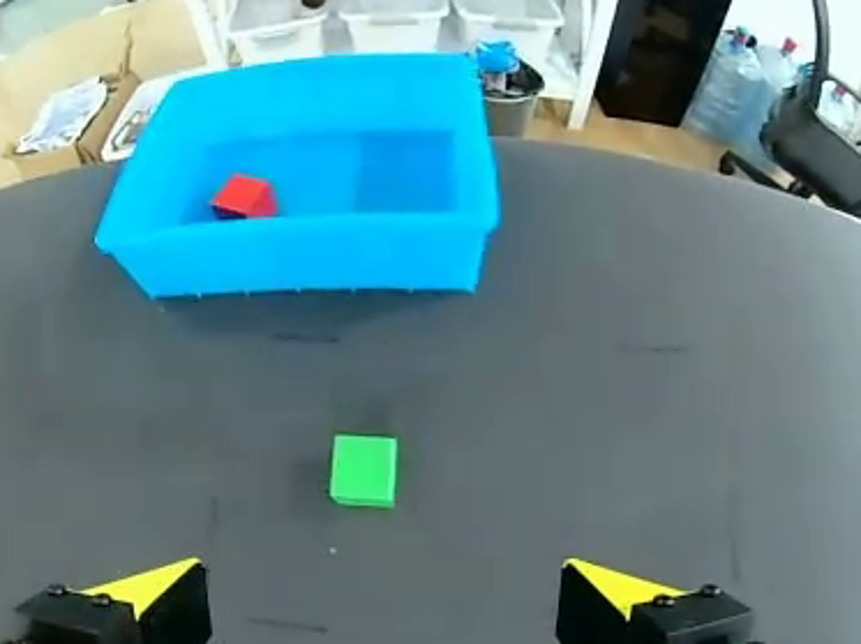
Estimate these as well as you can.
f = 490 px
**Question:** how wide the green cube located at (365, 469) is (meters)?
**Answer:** My estimate is 0.031 meters.

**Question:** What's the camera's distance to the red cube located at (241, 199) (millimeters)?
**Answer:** I'd estimate 279 millimeters.

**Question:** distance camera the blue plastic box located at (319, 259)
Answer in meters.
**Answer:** It's roughly 0.257 meters from the lens.

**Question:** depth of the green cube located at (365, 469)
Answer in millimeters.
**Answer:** Estimated at 223 millimeters.

